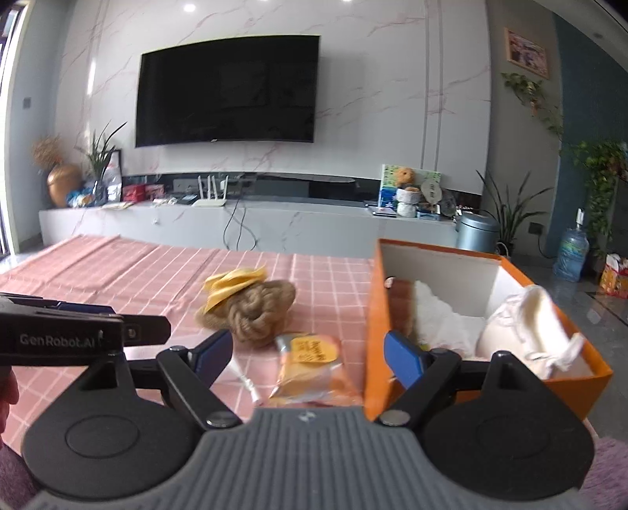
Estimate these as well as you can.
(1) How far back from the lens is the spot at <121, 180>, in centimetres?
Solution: 180 centimetres
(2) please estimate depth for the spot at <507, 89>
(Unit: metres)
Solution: 1.43 metres
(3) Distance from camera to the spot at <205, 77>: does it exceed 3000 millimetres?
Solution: no
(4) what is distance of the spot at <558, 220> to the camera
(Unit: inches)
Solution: 67 inches
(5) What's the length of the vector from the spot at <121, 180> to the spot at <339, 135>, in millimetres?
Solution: 1597 millimetres
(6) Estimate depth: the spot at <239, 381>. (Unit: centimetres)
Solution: 29 centimetres
